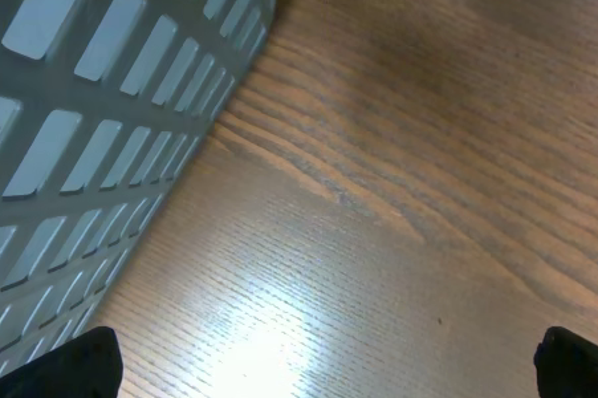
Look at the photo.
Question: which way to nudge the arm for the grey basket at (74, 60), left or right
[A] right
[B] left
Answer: [B] left

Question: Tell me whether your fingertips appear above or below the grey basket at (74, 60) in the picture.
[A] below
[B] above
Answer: [A] below

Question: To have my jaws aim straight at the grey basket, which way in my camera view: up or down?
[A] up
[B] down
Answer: [A] up

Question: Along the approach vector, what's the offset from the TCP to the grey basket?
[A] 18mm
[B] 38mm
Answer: [B] 38mm

